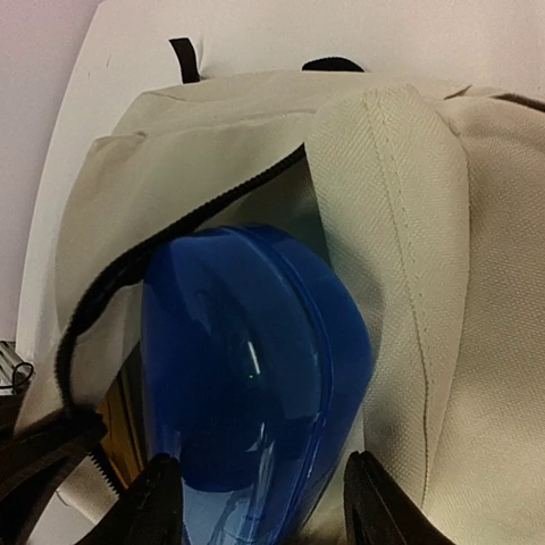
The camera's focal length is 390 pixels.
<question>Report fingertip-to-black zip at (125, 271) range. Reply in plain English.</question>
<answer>Around 6.4cm to the black zip at (125, 271).</answer>
